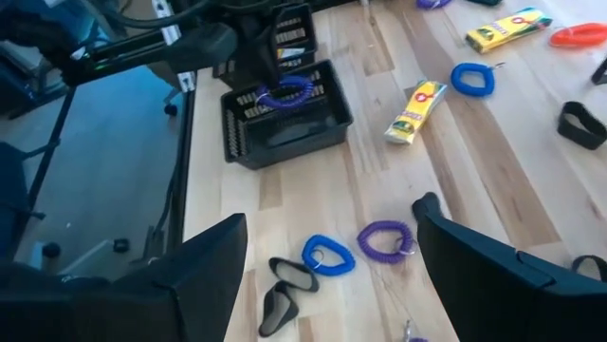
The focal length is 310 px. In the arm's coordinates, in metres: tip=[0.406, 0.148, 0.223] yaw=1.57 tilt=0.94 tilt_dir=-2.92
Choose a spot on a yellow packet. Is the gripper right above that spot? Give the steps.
Yellow packet: pixel (429, 93)
Going straight down, the gripper lands at: (390, 308)
Gap right in the picture ~ 0.080 m
Gap up in the picture ~ 0.236 m
Picture right, in the arm's axes = (cos(yaw), sin(yaw)) = (cos(1.57), sin(1.57)) = (0.001, 1.000)
Picture up, in the arm's axes = (-sin(yaw), cos(yaw)) = (-1.000, 0.001)
Move = gap right * picture right + gap up * picture up = 0.080 * (0.001, 1.000) + 0.236 * (-1.000, 0.001) = (-0.236, 0.080) m
Target = tip + move = (0.406, 0.148) + (-0.236, 0.080) = (0.170, 0.228) m
Distance to move = sqrt((-0.236)**2 + 0.080**2) = 0.249 m
Lined up (within 0.02 m)? 0.249 >= 0.02, so no
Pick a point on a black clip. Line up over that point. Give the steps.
Black clip: pixel (589, 138)
Going straight down, the gripper lands at: (390, 308)
Gap right in the picture ~ 0.224 m
Gap up in the picture ~ 0.153 m
Picture right, in the arm's axes = (cos(yaw), sin(yaw)) = (cos(1.57), sin(1.57)) = (0.001, 1.000)
Picture up, in the arm's axes = (-sin(yaw), cos(yaw)) = (-1.000, 0.001)
Move = gap right * picture right + gap up * picture up = 0.224 * (0.001, 1.000) + 0.153 * (-1.000, 0.001) = (-0.153, 0.224) m
Target = tip + move = (0.406, 0.148) + (-0.153, 0.224) = (0.253, 0.372) m
Distance to move = sqrt((-0.153)**2 + 0.224**2) = 0.271 m
Lined up before the move (within 0.02 m)? 0.271 >= 0.02, so no
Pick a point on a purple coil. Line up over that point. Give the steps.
Purple coil: pixel (382, 226)
Going straight down, the gripper lands at: (390, 308)
Gap right in the picture ~ 0.003 m
Gap up in the picture ~ 0.081 m
Picture right, in the arm's axes = (cos(yaw), sin(yaw)) = (cos(1.57), sin(1.57)) = (0.001, 1.000)
Picture up, in the arm's axes = (-sin(yaw), cos(yaw)) = (-1.000, 0.001)
Move = gap right * picture right + gap up * picture up = 0.003 * (0.001, 1.000) + 0.081 * (-1.000, 0.001) = (-0.081, 0.003) m
Target = tip + move = (0.406, 0.148) + (-0.081, 0.003) = (0.325, 0.151) m
Distance to move = sqrt((-0.081)**2 + 0.003**2) = 0.081 m
Lined up before the move (within 0.02 m)? 0.081 >= 0.02, so no
